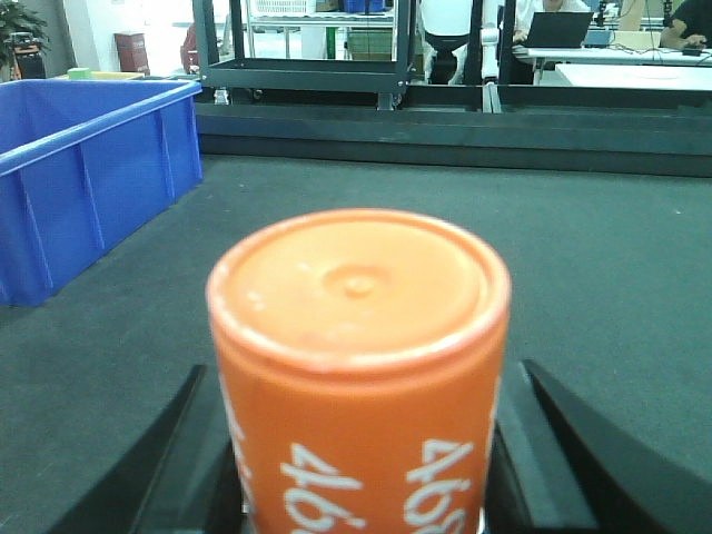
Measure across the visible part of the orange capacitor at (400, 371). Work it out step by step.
Physical size ≈ 4.1 cm
Opposite edges: (219, 371), (501, 371)
Apparent size = 501 - 219 = 282 px
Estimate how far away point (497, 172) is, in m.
1.01
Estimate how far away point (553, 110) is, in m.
1.79
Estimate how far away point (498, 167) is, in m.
1.04
